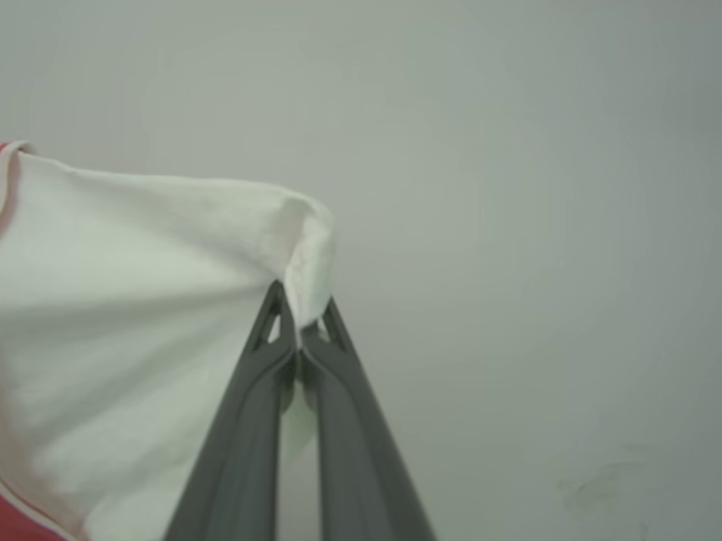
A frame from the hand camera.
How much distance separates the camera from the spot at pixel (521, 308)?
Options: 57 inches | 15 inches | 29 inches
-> 15 inches
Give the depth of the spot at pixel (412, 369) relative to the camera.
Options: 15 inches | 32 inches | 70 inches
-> 15 inches
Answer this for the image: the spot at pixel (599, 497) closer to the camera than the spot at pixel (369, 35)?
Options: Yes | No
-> No
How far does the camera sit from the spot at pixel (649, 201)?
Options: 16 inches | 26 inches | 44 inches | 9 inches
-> 16 inches
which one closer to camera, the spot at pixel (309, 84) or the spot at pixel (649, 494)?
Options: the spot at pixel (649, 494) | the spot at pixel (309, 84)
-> the spot at pixel (309, 84)
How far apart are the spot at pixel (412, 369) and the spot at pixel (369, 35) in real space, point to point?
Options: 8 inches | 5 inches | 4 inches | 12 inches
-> 12 inches
